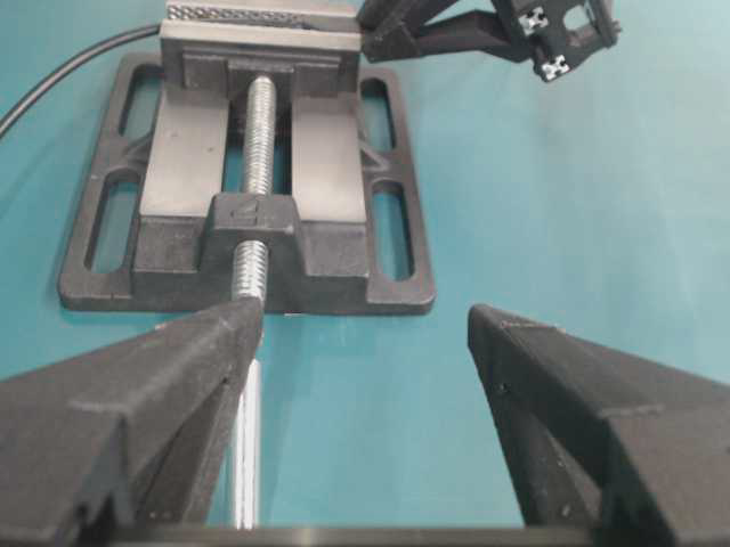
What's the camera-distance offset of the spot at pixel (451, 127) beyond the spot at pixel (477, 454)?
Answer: 5.5 in.
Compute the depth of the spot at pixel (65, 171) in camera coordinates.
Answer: 15.1 in.
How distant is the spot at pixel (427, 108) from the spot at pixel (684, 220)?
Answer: 6.5 in.
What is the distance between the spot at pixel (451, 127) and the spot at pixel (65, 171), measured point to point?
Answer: 8.8 in.
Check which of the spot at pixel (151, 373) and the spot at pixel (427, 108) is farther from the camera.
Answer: The spot at pixel (427, 108).
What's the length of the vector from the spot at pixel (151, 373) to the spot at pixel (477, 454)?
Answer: 8.7 in.
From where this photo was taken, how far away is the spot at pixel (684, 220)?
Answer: 16.1 in.
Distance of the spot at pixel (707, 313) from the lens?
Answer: 14.4 in.
